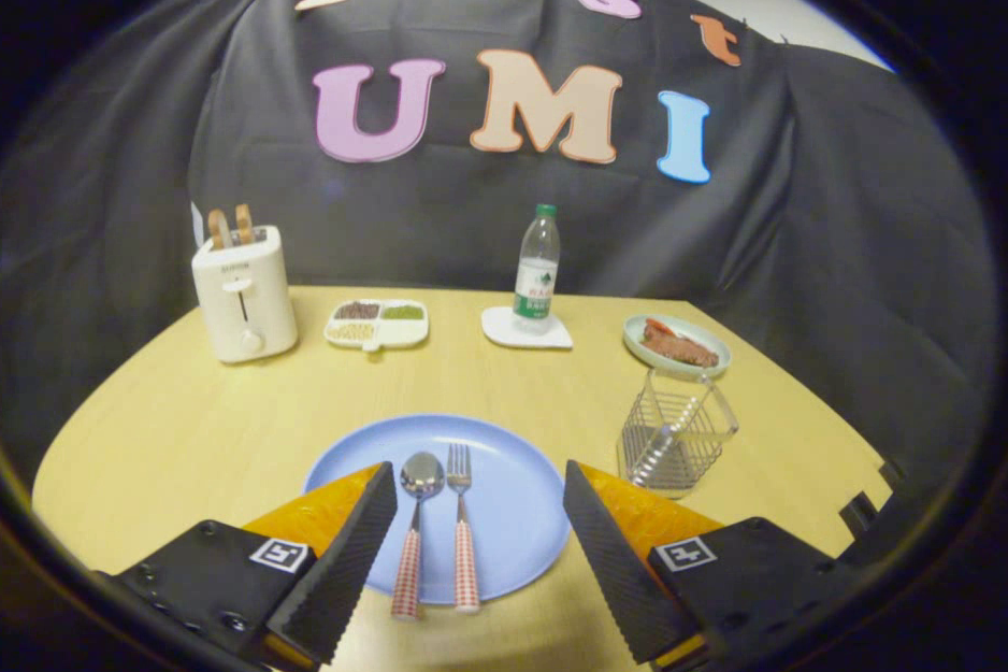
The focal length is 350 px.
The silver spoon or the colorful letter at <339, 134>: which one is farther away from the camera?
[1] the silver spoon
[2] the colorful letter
2
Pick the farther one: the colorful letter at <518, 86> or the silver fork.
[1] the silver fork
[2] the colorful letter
2
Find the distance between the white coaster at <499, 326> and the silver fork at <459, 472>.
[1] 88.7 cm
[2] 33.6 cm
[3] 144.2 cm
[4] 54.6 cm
2
